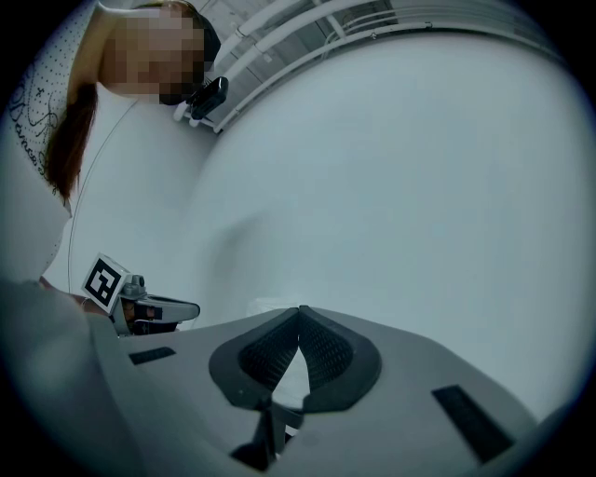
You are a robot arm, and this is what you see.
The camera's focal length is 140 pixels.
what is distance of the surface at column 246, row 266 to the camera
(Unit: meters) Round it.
0.30
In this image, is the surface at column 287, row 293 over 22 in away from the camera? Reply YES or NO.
NO.
